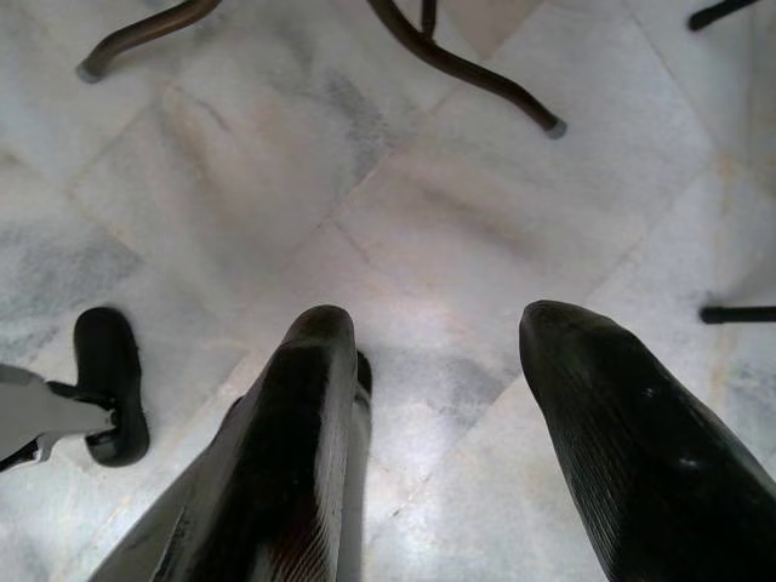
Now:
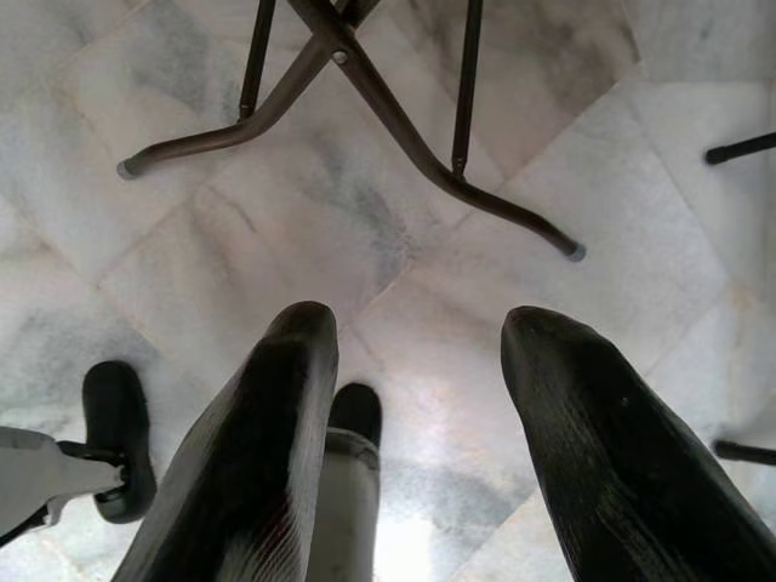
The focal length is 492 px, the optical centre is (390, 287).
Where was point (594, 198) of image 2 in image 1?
[574, 73]
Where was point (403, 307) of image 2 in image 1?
[383, 196]
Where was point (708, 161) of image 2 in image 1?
[691, 27]
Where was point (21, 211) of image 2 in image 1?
out of view
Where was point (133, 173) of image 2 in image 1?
[95, 75]
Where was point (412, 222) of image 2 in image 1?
[387, 109]
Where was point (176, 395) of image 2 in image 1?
[162, 298]
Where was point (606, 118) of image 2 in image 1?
out of view
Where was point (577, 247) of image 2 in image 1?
[558, 122]
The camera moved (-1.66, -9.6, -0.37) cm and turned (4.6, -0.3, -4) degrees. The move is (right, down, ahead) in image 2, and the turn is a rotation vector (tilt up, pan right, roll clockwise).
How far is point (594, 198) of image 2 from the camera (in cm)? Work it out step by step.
In image 1: (574, 73)
Lens distortion: small
Corrected for the turn = (574, 73) rotated by (-4.6, 0.3, 4) degrees = (584, 131)
Disparity in y = 131 − 198 = -67 px
Pixels from centre = 131 − 287 = -156 px
Depth = (focal length × move down − pixels from centre × move ahead) ÷ disparity = (492 × (-9.6) − (-156) × (-0.37)) ÷ (-67) = (-4723.2 − 57.72) ÷ (-67) = -4780.92 ÷ (-67) = 71.4 cm
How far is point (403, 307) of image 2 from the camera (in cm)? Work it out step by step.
In image 1: (383, 196)
Lens distortion: small
Corrected for the turn = (383, 196) rotated by (-4.6, 0.3, 4) degrees = (391, 236)
Disparity in y = 236 − 307 = -71 px
Pixels from centre = 236 − 287 = -51 px
Depth = (focal length × move down − pixels from centre × move ahead) ÷ disparity = (492 × (-9.6) − (-51) × (-0.37)) ÷ (-71) = (-4723.2 − 18.87) ÷ (-71) = -4742.07 ÷ (-71) = 66.8 cm
